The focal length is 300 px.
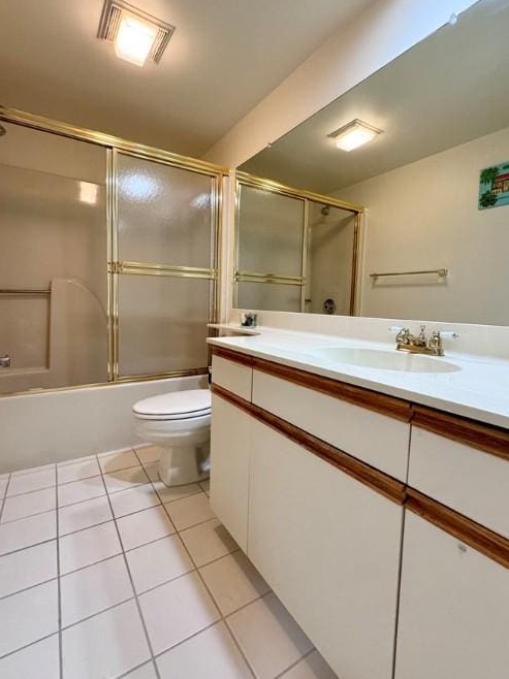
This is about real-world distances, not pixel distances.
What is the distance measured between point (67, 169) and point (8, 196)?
0.45 metres

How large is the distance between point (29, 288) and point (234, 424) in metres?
2.11

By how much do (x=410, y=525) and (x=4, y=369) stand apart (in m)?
2.54

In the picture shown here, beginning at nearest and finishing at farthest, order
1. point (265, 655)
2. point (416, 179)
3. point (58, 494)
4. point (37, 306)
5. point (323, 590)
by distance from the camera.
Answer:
point (323, 590) < point (265, 655) < point (416, 179) < point (58, 494) < point (37, 306)

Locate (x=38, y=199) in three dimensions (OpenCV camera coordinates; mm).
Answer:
(-1645, -1075, 2270)

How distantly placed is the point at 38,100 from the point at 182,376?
2026mm

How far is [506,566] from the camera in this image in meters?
0.44

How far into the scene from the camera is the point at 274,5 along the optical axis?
3.99 ft

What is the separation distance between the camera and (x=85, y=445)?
75.0 inches

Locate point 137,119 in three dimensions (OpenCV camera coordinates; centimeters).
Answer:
(-81, -153, 203)

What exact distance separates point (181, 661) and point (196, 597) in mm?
177

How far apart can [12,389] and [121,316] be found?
0.88 meters

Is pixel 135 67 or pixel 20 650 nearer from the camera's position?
pixel 20 650

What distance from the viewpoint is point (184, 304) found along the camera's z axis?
2363 mm

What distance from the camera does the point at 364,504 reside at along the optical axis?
64cm

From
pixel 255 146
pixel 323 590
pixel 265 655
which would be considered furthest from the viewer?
pixel 255 146

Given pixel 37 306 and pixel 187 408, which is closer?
pixel 187 408

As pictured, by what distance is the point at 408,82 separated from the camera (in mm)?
1128

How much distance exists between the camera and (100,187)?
2300 mm

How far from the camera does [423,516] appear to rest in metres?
0.54

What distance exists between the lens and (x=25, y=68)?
1.59 meters

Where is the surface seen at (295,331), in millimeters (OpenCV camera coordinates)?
(232, -50, 1701)

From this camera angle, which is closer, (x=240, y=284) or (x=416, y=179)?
(x=416, y=179)
